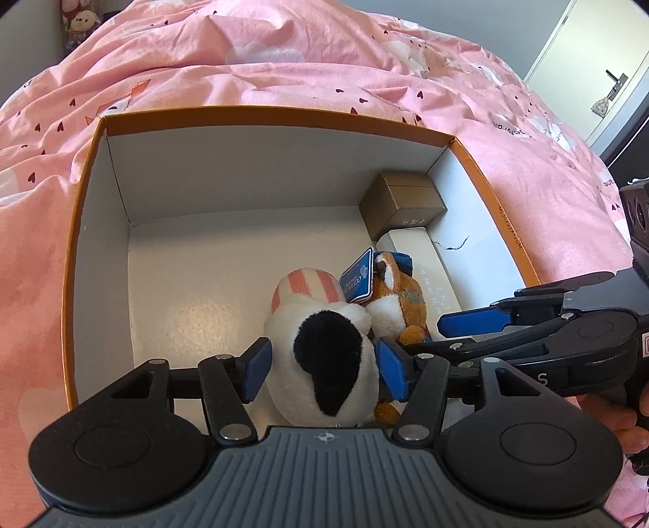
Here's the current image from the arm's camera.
**Question:** Compute the norm of the vector from the white plush dog located at column 323, row 378 to the small brown box located at column 400, row 200.
**Answer:** 189 millimetres

**Question:** the small brown box how wide
**Answer:** 55 millimetres

**Question:** Which of these is closer to the viewer: the small brown box or the white plush dog?
**Answer:** The white plush dog

